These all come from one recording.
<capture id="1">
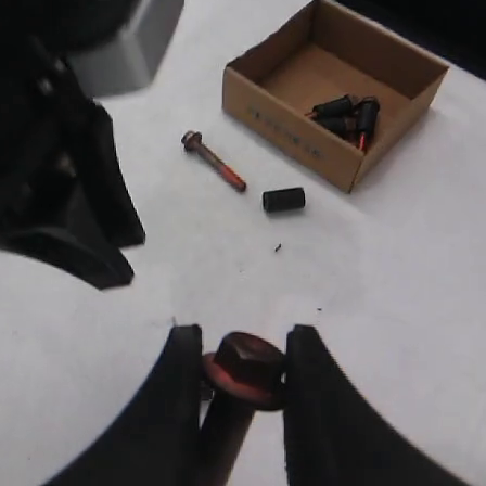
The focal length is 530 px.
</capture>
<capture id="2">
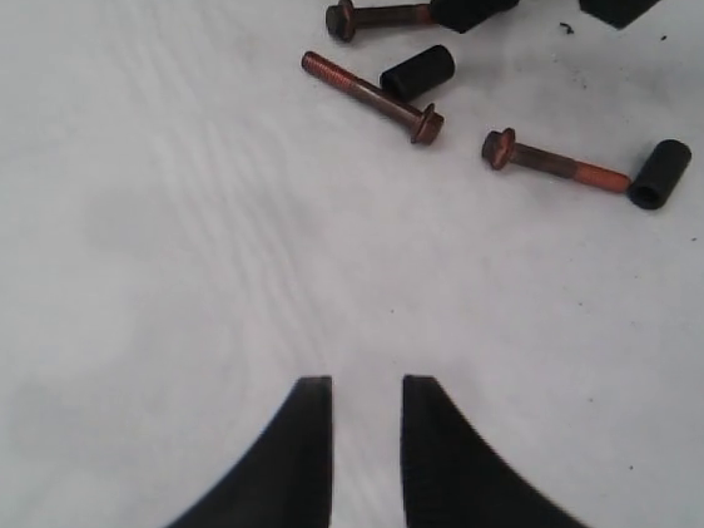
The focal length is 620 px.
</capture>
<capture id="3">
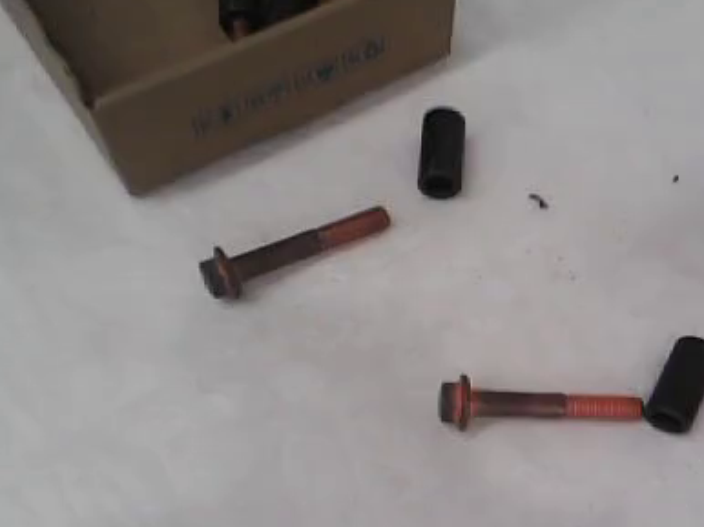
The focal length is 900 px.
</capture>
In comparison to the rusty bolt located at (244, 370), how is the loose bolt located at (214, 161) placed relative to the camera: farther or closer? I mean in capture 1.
Farther.
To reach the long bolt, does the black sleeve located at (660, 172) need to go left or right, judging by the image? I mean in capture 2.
Left.
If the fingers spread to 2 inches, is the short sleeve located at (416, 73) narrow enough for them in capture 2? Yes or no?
Yes.
